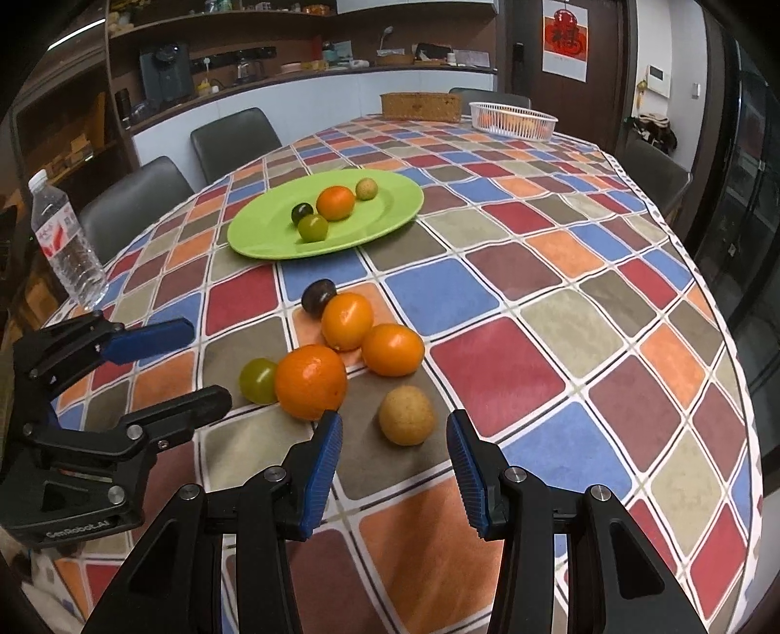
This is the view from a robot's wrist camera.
If a grasp were aimed at the exact centre of this view, on which side of the white basket at [513, 122] would the gripper close, right or left?
1: right
2: left
Answer: 2
Suppose someone pokes the white basket at [513, 122] so it slides right in the picture; does it go toward the centre or away from the centre of the frame?
1: away from the centre
2: toward the centre
Answer: 1
